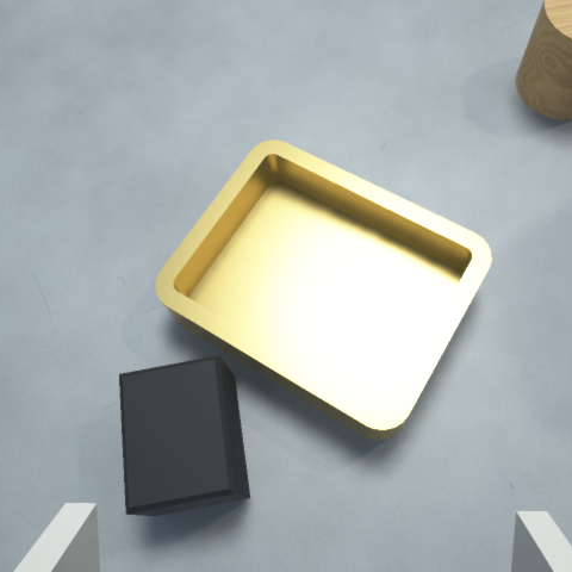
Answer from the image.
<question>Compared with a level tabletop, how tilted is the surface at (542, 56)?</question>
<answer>90 degrees</answer>
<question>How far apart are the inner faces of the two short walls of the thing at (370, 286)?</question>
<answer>3.2 in</answer>
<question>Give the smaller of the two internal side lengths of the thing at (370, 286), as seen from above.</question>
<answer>2.5 in</answer>
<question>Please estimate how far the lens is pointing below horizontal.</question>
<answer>67 degrees</answer>
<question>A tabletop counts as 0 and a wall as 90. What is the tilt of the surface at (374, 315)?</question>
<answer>0 degrees</answer>
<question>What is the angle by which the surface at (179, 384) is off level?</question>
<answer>0 degrees</answer>
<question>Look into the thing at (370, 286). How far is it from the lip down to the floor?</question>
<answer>0.7 in</answer>
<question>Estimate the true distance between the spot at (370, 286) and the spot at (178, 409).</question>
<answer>3.2 in</answer>
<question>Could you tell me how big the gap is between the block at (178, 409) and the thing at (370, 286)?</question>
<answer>0.2 in</answer>
